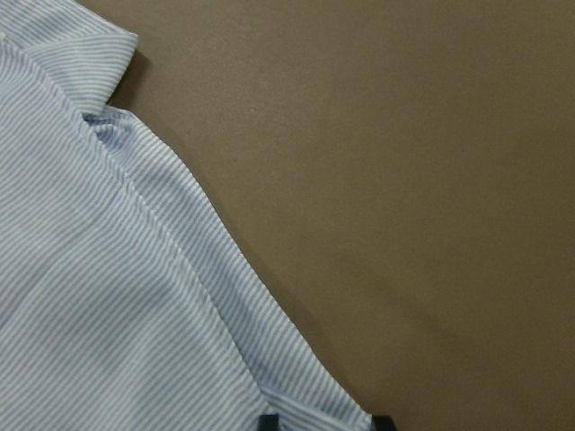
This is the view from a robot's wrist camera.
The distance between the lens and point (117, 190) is 178 millimetres.
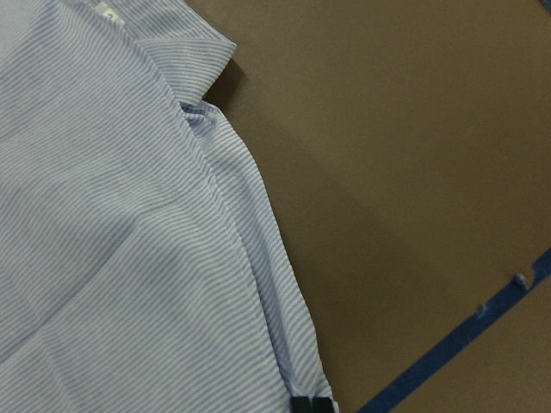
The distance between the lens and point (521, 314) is 207 millimetres.
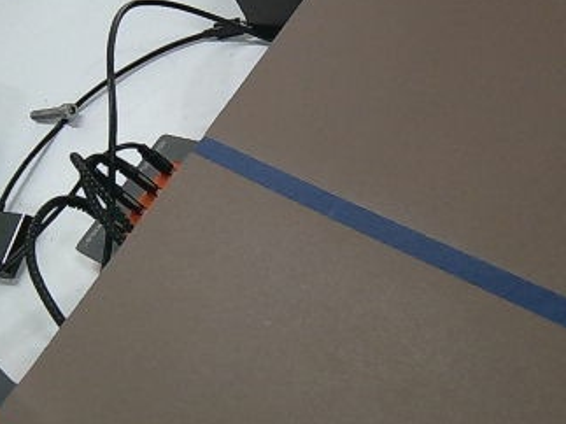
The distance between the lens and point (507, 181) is 314 millimetres.
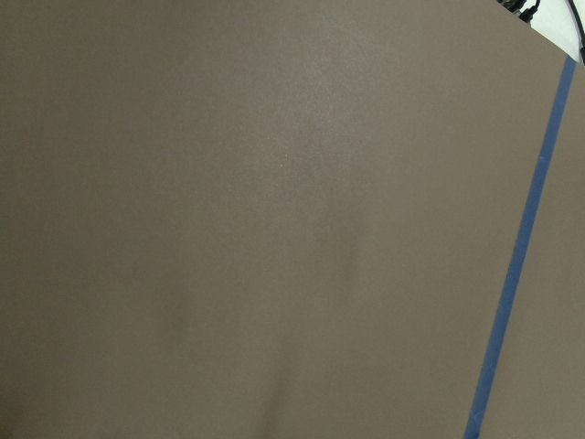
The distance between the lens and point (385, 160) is 240 millimetres.
